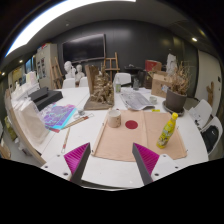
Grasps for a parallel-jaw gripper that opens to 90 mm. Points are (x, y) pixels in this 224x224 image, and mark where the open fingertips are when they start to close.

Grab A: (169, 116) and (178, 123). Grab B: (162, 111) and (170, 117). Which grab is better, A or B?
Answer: A

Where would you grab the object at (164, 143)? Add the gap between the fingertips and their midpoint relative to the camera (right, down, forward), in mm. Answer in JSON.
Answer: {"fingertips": [[168, 116], [176, 124]], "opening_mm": 58, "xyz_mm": [277, 40, 330]}

